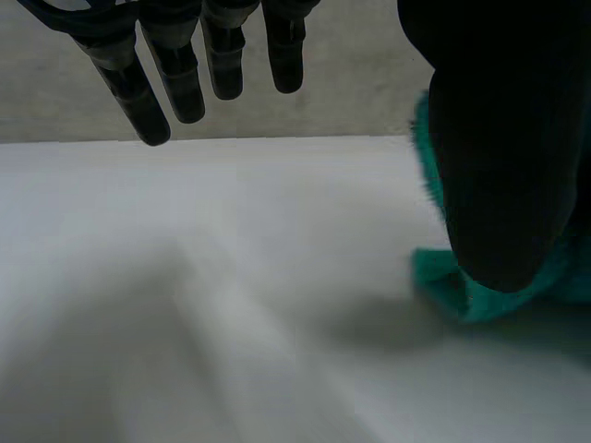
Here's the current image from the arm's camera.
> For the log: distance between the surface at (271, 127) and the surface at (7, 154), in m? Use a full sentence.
The direct distance between the surface at (271, 127) and the surface at (7, 154) works out to 0.417 m.
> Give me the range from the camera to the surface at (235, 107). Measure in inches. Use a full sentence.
The estimated depth of the surface at (235, 107) from the camera is 25.7 in.
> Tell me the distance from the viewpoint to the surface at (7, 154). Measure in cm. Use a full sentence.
The depth of the surface at (7, 154) is 44.9 cm.
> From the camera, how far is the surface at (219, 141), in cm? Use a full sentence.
Looking through the camera, the surface at (219, 141) is about 62.7 cm away.
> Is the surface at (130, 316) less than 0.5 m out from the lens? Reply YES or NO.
YES
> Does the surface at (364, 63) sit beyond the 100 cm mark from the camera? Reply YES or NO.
NO
